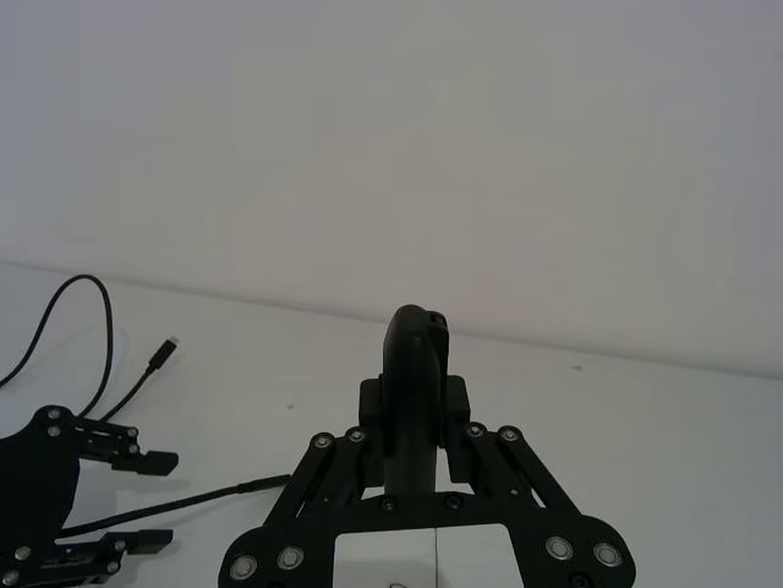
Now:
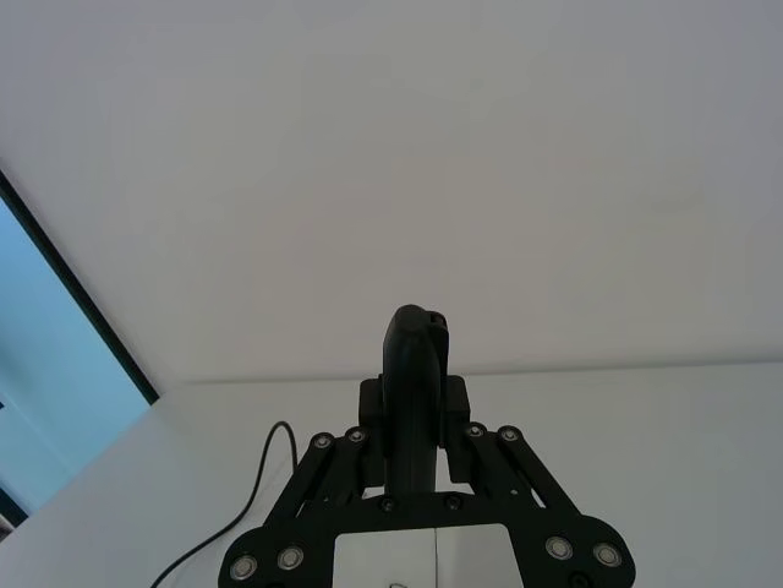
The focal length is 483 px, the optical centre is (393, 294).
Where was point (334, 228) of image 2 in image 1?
[230, 121]
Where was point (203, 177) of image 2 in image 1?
[101, 18]
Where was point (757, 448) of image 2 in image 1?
[543, 401]
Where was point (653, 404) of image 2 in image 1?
[474, 360]
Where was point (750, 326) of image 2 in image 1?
[564, 317]
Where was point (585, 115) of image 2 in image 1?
[487, 85]
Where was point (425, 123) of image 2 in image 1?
[349, 43]
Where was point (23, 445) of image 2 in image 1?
out of view
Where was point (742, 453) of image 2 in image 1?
[530, 403]
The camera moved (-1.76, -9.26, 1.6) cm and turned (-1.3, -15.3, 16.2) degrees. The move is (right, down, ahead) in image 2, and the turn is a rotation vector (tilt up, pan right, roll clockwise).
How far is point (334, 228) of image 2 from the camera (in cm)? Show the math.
Same point in image 1: (230, 121)
Lens distortion: small
Corrected for the turn = (230, 121) rotated by (1.3, 15.3, -16.2) degrees = (322, 152)
Parallax in y = 152 − 228 = -76 px
Pixels from centre = 152 − 294 = -142 px
Depth = (focal length × move down − pixels from centre × move ahead) ÷ parallax = (483 × (-9.26) − (-142) × 1.6) ÷ (-76) = (-4472.58 − (-227.2)) ÷ (-76) = -4245.38 ÷ (-76) = 55.9 cm
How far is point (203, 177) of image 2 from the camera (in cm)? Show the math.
Same point in image 1: (101, 18)
Lens distortion: small
Corrected for the turn = (101, 18) rotated by (1.3, 15.3, -16.2) degrees = (196, 105)
Parallax in y = 105 − 177 = -72 px
Pixels from centre = 105 − 294 = -189 px
Depth = (focal length × move down − pixels from centre × move ahead) ÷ parallax = (483 × (-9.26) − (-189) × 1.6) ÷ (-72) = (-4472.58 − (-302.4)) ÷ (-72) = -4170.18 ÷ (-72) = 57.9 cm
